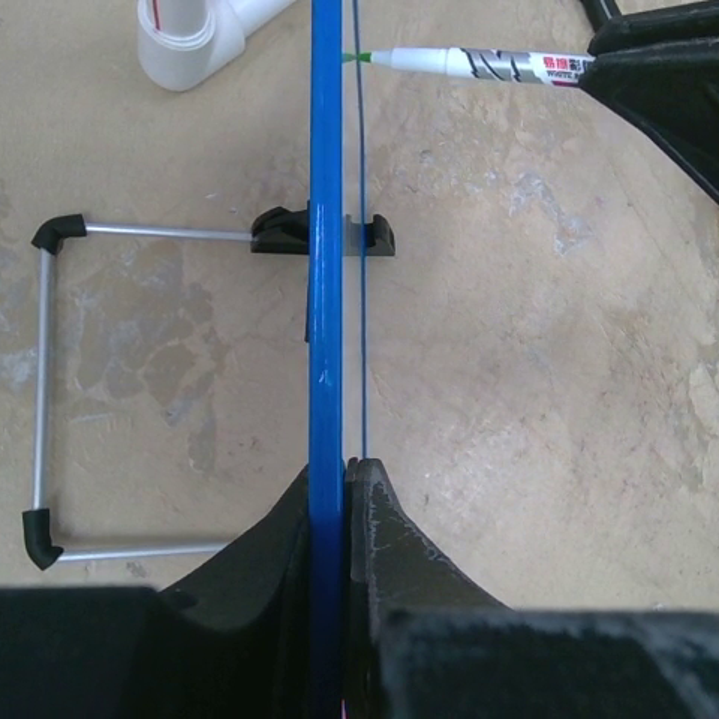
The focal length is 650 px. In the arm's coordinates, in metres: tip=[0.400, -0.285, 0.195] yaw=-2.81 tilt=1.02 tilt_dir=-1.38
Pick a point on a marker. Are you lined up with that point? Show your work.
Marker: pixel (535, 68)
Where the gripper would land if lowered vertically: (274, 470)
Gap right in the picture ~ 0.067 m
Gap up in the picture ~ 0.131 m
Picture right, in the arm's axes = (cos(yaw), sin(yaw)) = (cos(-2.81), sin(-2.81)) = (-0.946, -0.326)
Picture up, in the arm's axes = (-sin(yaw), cos(yaw)) = (0.326, -0.946)
Move = gap right * picture right + gap up * picture up = 0.067 * (-0.946, -0.326) + 0.131 * (0.326, -0.946) = (-0.021, -0.146) m
Goal = tip + move = (0.400, -0.285) + (-0.021, -0.146) = (0.379, -0.431) m
Length of the move = sqrt((-0.021)**2 + (-0.146)**2) = 0.148 m
Lined up (within 0.02 m)? 0.148 >= 0.02, so no
